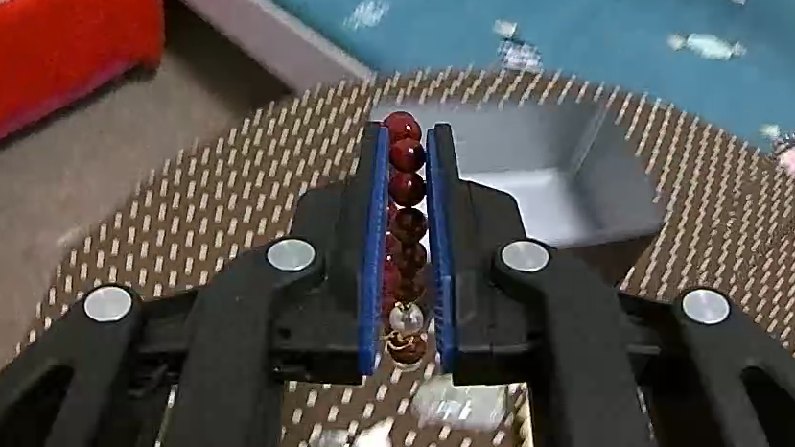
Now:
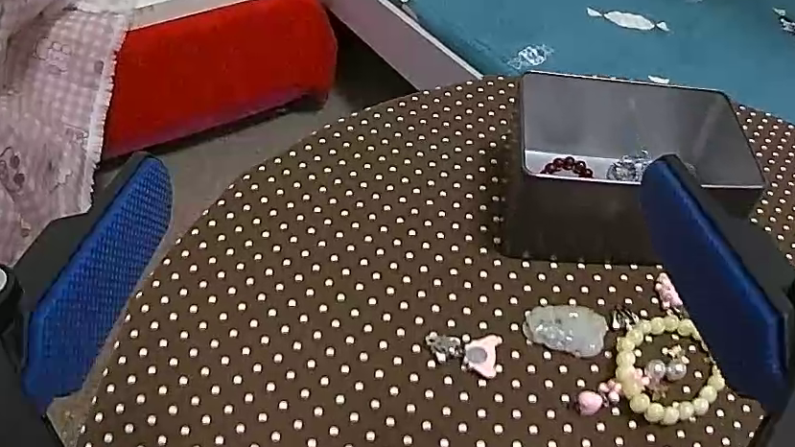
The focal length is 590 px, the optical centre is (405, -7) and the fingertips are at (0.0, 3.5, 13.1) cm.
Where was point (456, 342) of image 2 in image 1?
[344, 436]
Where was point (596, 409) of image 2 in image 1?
out of view
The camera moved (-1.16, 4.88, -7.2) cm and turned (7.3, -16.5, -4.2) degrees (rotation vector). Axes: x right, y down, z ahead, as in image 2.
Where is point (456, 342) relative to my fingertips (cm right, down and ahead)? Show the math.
In image 1: (344, 436)
Lens distortion: too large to triangulate
Depth ≈ 25.2 cm
Right of the camera ≈ 2.5 cm
Down from the camera ≈ 17.1 cm
Offset = (right, down, depth) - fingertips = (2.5, 17.1, 25.2) - (0.0, 3.5, 13.1) = (2.5, 13.6, 12.1) cm
Would closing now pinch that exact spot? no
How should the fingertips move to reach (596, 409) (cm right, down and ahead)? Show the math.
In image 1: out of view, so can't triangulate
Depth ≈ 21.4 cm
Right of the camera ≈ 8.9 cm
Down from the camera ≈ 19.4 cm
Offset = (right, down, depth) - fingertips = (8.9, 19.4, 21.4) - (0.0, 3.5, 13.1) = (8.9, 15.9, 8.3) cm
Would closing now pinch that exact spot? no
